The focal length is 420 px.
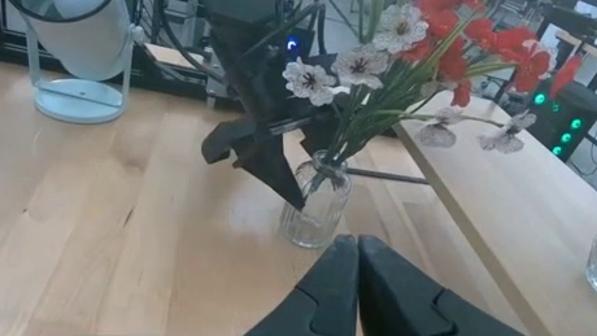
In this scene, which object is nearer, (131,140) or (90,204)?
(90,204)

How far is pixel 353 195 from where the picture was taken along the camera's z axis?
0.550 meters

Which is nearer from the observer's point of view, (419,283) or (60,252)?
(419,283)

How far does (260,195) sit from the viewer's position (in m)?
0.497

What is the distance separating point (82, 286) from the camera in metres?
0.334

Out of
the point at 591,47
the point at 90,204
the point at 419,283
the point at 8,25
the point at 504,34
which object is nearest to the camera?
the point at 419,283

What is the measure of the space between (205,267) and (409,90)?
9.31 inches

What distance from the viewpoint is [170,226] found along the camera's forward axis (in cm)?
41.6

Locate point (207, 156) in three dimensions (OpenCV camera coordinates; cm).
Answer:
(-8.8, -1.1, 40.9)

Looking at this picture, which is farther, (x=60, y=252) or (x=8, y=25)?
(x=8, y=25)

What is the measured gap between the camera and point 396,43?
0.283m

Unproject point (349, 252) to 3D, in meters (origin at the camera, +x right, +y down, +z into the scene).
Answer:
(0.012, 0.019, 0.095)

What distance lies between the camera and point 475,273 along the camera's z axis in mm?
481

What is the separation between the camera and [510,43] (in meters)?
0.296

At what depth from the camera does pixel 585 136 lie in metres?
3.023

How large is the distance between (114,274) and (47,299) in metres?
0.051

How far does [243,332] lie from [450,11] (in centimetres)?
28.9

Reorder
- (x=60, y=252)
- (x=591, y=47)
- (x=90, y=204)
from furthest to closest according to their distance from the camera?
1. (x=591, y=47)
2. (x=90, y=204)
3. (x=60, y=252)

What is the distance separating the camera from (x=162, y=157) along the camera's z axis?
504mm

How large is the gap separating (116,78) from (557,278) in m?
0.551

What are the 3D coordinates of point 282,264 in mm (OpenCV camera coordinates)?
(-16, 96, 413)

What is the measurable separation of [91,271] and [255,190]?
0.669 ft

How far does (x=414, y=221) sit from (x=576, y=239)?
0.236 metres
